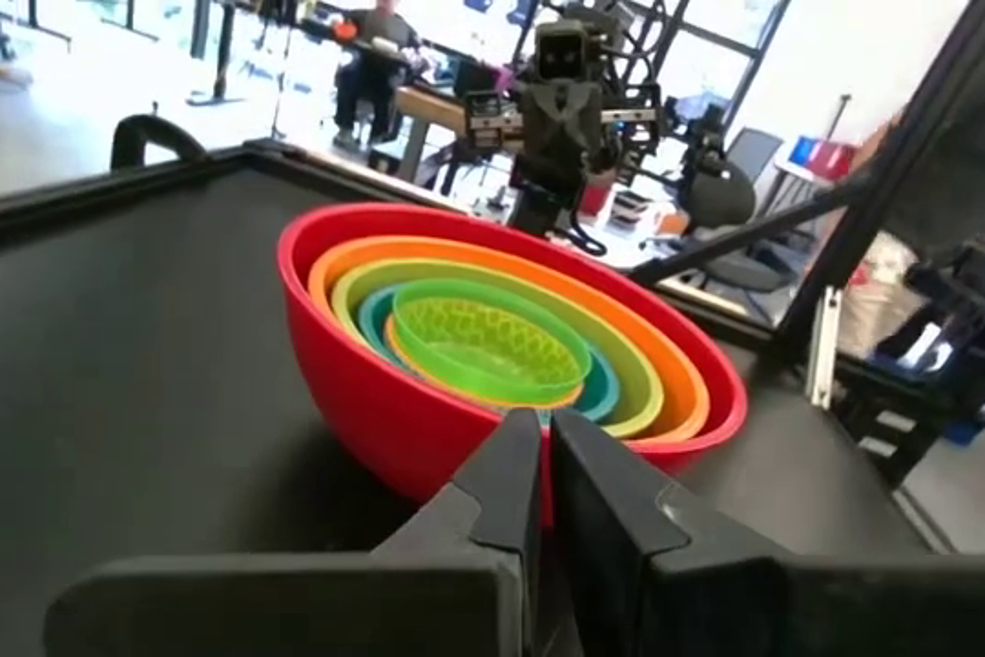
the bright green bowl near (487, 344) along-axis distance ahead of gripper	27 cm
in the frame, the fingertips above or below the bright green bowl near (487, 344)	below
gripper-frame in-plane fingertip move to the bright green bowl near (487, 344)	1 cm to the left and 8 cm down
